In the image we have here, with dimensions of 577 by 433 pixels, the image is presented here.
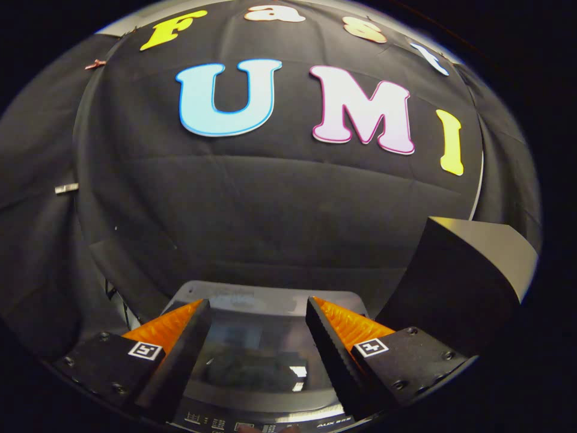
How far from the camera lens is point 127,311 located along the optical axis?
0.65 meters

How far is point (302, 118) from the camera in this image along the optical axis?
19.68 inches

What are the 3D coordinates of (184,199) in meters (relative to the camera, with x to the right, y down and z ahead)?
(-0.319, -0.062, 0.545)

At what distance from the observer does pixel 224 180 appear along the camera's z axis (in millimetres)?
537

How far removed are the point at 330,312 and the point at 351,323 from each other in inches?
0.85

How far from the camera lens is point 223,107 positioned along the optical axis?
0.47m

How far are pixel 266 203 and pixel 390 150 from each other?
1.458ft

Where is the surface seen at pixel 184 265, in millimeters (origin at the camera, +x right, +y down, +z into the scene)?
(-375, 205, 624)

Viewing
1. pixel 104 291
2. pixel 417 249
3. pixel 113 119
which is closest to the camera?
pixel 417 249

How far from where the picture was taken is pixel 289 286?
0.68m

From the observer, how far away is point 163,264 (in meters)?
0.62

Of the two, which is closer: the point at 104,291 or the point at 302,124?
the point at 302,124

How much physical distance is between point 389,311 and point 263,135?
1.877 feet

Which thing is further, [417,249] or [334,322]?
[417,249]

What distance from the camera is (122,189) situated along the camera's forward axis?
1.678ft

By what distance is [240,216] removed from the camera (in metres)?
0.58

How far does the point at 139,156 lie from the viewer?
482 millimetres

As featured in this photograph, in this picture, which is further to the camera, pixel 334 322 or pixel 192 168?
pixel 192 168

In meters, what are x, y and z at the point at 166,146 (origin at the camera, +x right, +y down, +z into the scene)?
(-0.366, -0.256, 0.486)

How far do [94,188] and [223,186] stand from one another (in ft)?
1.89

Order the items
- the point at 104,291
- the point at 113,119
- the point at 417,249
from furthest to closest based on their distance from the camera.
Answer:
1. the point at 104,291
2. the point at 113,119
3. the point at 417,249

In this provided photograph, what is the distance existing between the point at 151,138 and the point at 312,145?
507mm

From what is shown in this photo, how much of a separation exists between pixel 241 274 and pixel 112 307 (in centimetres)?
77.1
